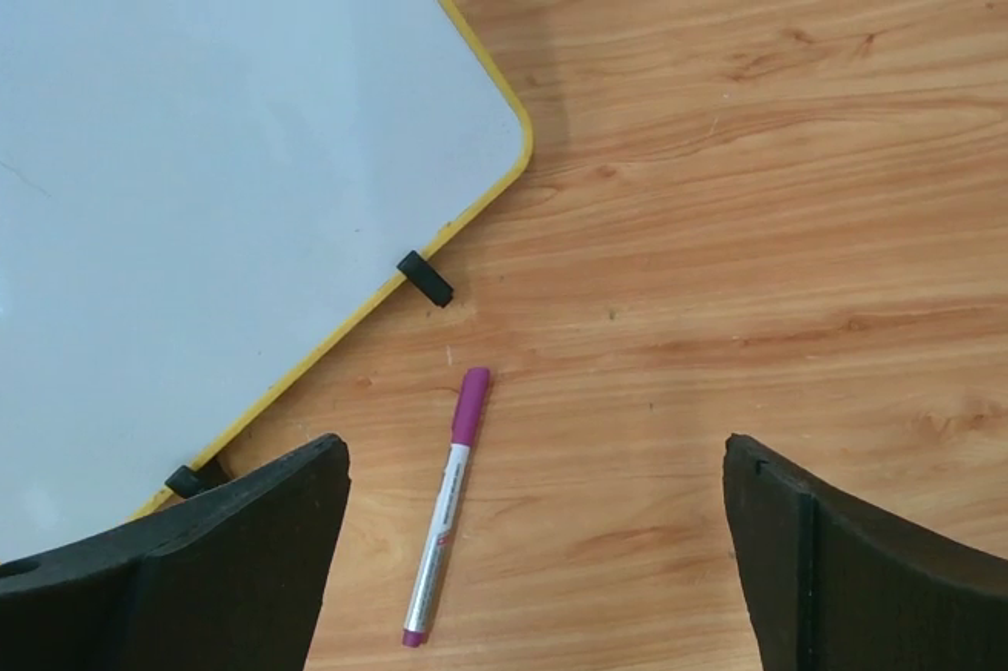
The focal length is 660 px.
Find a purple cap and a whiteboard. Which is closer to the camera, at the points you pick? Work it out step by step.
Purple cap: at (478, 375), depth ≈ 34.7 cm
Whiteboard: at (194, 160), depth ≈ 29.0 cm
Depths: 29.0 < 34.7
Answer: whiteboard
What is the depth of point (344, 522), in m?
0.345
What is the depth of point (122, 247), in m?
0.290
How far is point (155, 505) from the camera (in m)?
0.337
